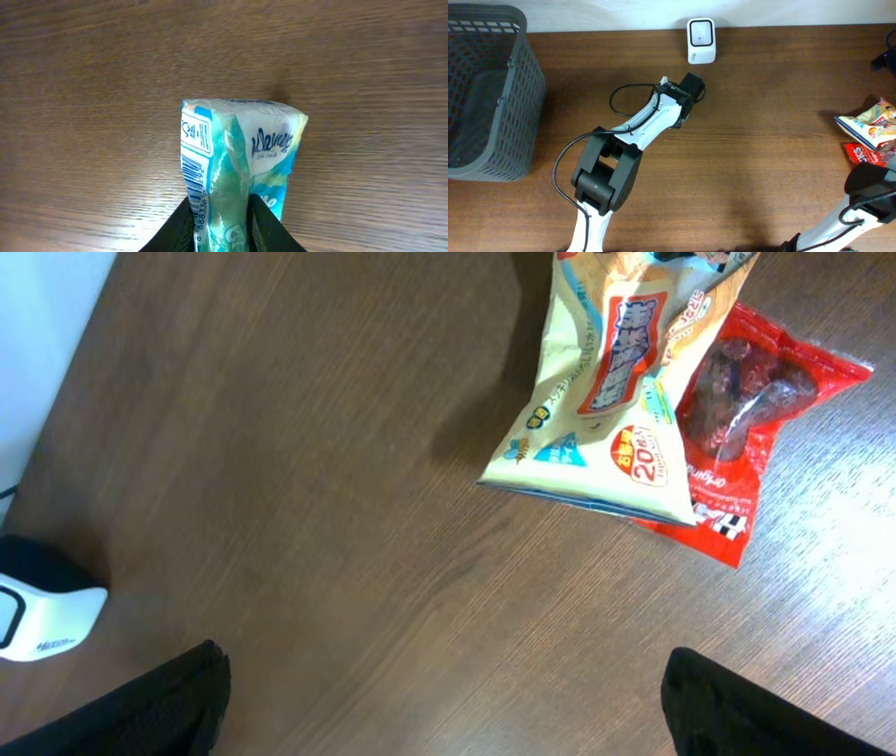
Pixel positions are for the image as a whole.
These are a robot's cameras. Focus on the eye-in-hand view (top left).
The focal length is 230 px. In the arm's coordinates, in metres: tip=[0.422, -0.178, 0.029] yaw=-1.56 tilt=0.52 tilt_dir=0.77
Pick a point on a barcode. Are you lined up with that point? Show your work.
Barcode: at (192, 183)
Spot straight below the gripper: (222, 206)
Error right in the picture ≈ -0.004 m
Error up in the picture ≈ 0.015 m
Picture right, in the arm's axes = (cos(yaw), sin(yaw)) = (cos(-1.56), sin(-1.56)) = (0.011, -1.000)
Picture up, in the arm's axes = (-sin(yaw), cos(yaw)) = (1.000, 0.011)
Move = error right × picture right + error up × picture up = -0.004 × (0.011, -1.000) + 0.015 × (1.000, 0.011) = (0.015, 0.004) m
Goal = tip + move = (0.422, -0.178) + (0.015, 0.004) = (0.437, -0.174) m
Distance to move = √(0.015² + 0.004²) = 0.016 m
Lined up (within 0.02 m)? 0.016 < 0.02, so yes
